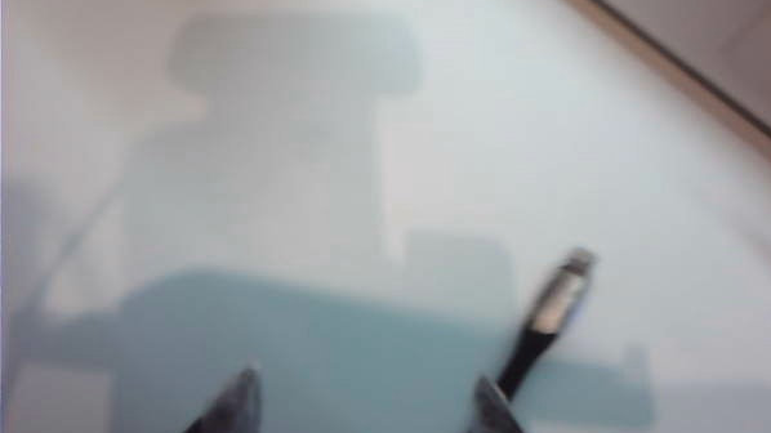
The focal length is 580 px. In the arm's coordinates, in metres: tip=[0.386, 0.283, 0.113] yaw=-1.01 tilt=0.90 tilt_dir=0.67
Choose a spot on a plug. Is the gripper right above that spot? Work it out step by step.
Plug: at (561, 299)
Spot straight below the gripper: (428, 369)
Offset right in the image ≈ 0.039 m
Offset up in the image ≈ 0.020 m
Image right, in the arm's axes = (cos(yaw), sin(yaw)) = (cos(-1.01), sin(-1.01)) = (0.532, -0.847)
Image up, in the arm's axes = (-sin(yaw), cos(yaw)) = (0.847, 0.532)
Move = offset right · image right + offset up · image up = 0.039 · (0.532, -0.847) + 0.020 · (0.847, 0.532) = (0.038, -0.022) m
Goal = tip + move = (0.386, 0.283) + (0.038, -0.022) = (0.424, 0.261) m
Distance to move = √(0.038² + (-0.022)²) = 0.044 m
Lined up (within 0.02 m)? 0.044 ≥ 0.02, so no
